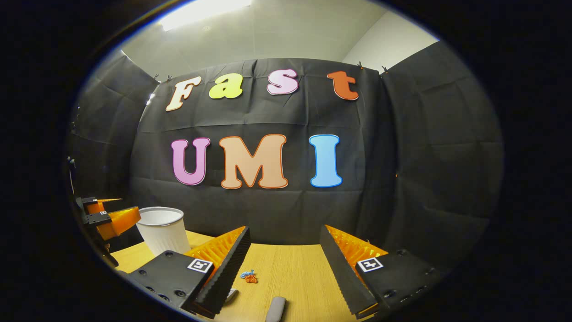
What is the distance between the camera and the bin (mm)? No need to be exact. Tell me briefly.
In camera coordinates, the bin has a depth of 271 millimetres.
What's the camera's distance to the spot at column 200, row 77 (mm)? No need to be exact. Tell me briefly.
In camera coordinates, the spot at column 200, row 77 has a depth of 831 millimetres.
